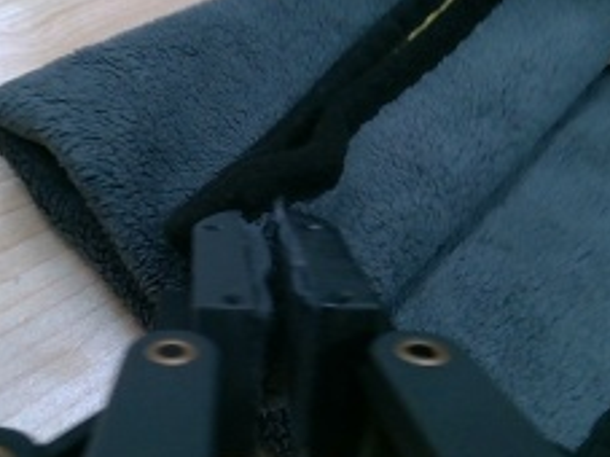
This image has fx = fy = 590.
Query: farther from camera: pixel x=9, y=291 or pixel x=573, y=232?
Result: Pixel x=573, y=232.
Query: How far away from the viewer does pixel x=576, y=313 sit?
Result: 14.9 cm.
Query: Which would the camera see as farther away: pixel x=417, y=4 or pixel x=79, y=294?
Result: Pixel x=417, y=4.
